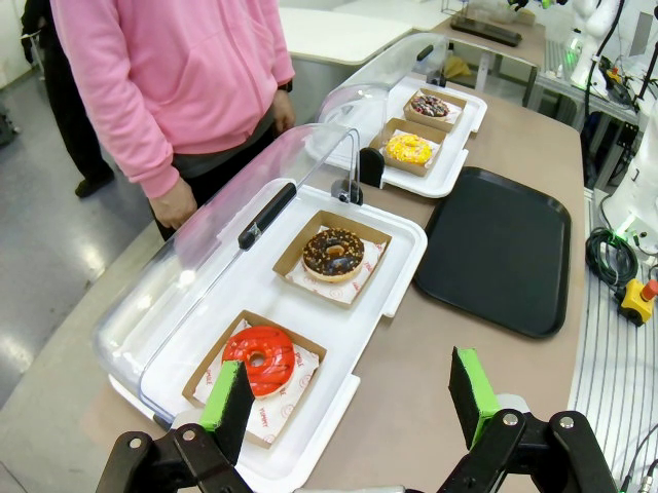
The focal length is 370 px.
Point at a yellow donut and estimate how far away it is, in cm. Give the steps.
Location: (407, 148)
Endpoints: (386, 143), (431, 152)
Span in pixels = √((431 - 386)² + (152 - 143)²) = 46 px
Actual span ≈ 9.2 cm
Depth = focal length × actual span / span in pixels = 370 × 9.2 / 46 = 74.0 cm
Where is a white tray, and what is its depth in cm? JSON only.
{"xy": [250, 287], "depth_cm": 54.7}
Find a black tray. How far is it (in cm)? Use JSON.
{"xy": [495, 262], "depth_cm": 58.0}
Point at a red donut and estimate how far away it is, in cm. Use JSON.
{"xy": [263, 344], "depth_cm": 44.9}
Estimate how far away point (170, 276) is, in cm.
33.7
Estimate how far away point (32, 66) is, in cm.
360.1
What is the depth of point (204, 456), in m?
0.086
